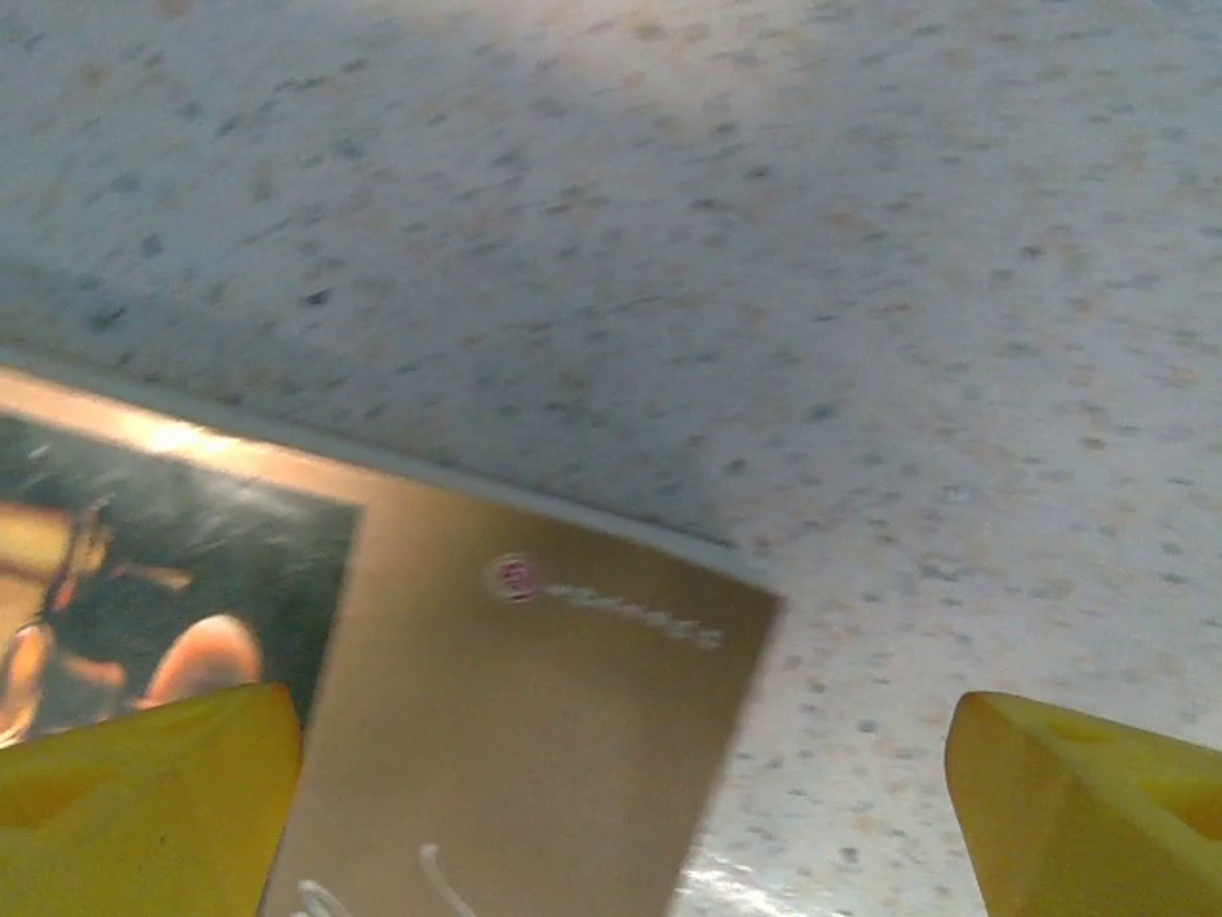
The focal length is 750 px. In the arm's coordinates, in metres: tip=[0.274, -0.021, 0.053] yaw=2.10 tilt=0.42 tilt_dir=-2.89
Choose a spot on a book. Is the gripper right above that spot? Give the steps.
Book: at (478, 746)
Spot straight below the gripper: (606, 674)
Offset right in the image: about -0.020 m
Offset up in the image: about -0.013 m
Image right, in the arm's axes = (cos(yaw), sin(yaw)) = (cos(2.10), sin(2.10)) = (-0.505, 0.863)
Image up, in the arm's axes = (-sin(yaw), cos(yaw)) = (-0.863, -0.505)
Move = offset right * image right + offset up * image up = -0.020 * (-0.505, 0.863) + (-0.013) * (-0.863, -0.505) = (0.021, -0.011) m
Goal = tip + move = (0.274, -0.021) + (0.021, -0.011) = (0.295, -0.032) m
Distance to move = sqrt(0.021^2 + (-0.011)^2) = 0.024 m
Lined up (within 0.02 m)? 0.024 >= 0.02, so no
